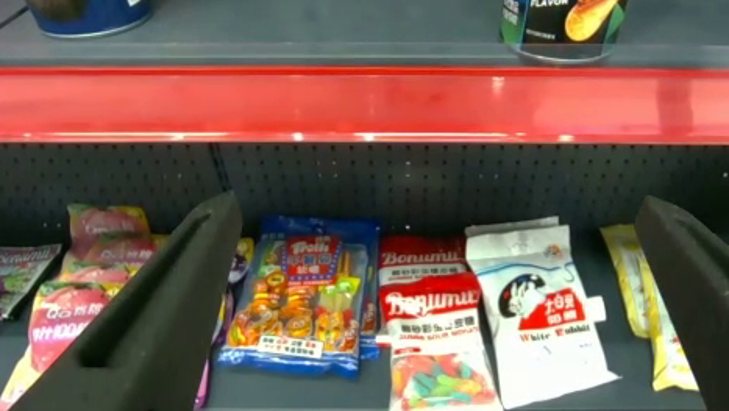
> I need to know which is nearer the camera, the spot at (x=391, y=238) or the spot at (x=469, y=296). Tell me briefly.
The spot at (x=469, y=296) is closer.
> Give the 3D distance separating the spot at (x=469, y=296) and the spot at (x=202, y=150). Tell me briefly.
Best guess: 390 millimetres.
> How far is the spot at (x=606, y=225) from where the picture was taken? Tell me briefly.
Approximately 716 millimetres.
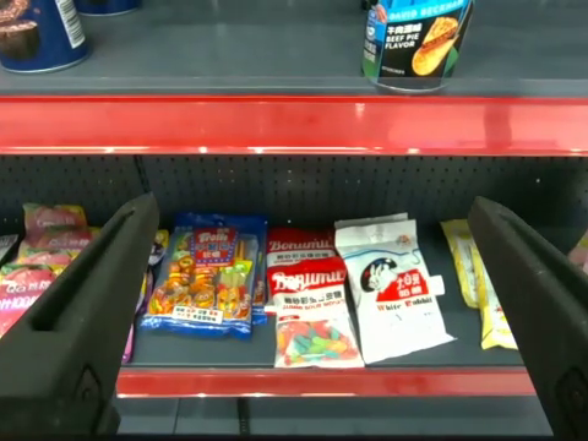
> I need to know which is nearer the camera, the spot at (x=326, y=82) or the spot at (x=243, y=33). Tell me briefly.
The spot at (x=326, y=82) is closer.
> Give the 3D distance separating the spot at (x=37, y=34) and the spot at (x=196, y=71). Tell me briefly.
Best guess: 115 millimetres.
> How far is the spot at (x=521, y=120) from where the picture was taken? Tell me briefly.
Approximately 274 millimetres.
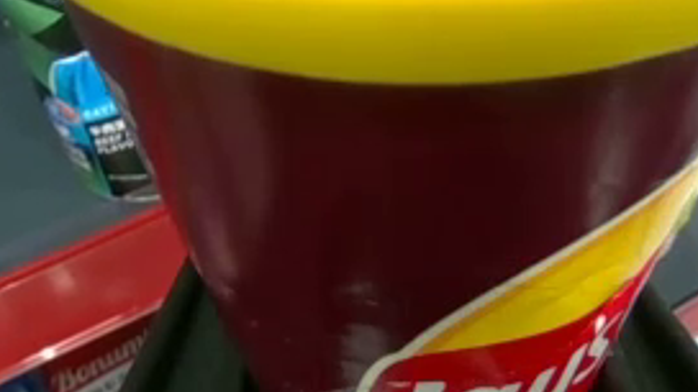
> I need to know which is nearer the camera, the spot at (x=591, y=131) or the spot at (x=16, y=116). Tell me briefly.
The spot at (x=591, y=131) is closer.
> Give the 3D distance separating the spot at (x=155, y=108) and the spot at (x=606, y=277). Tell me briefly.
Best guess: 36 millimetres.
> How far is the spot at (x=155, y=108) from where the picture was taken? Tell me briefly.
Approximately 55 millimetres.
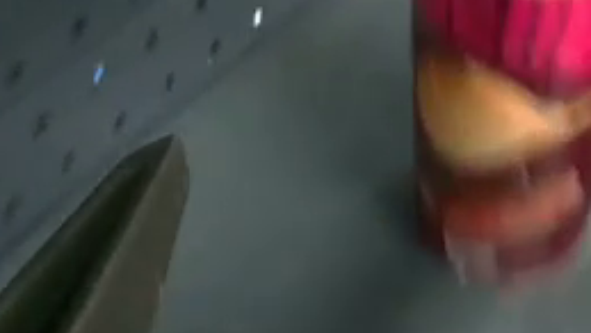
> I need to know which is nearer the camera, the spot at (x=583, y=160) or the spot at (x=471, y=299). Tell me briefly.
The spot at (x=583, y=160) is closer.
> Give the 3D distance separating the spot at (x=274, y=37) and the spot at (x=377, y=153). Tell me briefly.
Best guess: 83 millimetres.
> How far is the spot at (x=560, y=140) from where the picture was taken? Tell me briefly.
Approximately 186 millimetres.
